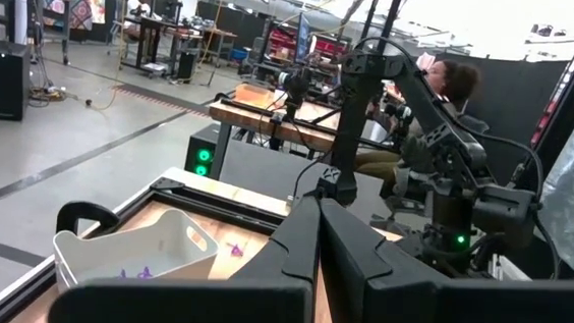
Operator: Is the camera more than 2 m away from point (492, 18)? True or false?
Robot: true
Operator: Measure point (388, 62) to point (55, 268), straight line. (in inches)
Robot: 23.9 in
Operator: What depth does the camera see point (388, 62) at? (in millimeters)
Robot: 580 mm
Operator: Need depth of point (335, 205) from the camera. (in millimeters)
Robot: 96 mm
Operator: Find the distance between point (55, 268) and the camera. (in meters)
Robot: 0.453 m
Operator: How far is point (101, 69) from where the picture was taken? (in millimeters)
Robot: 5247 mm
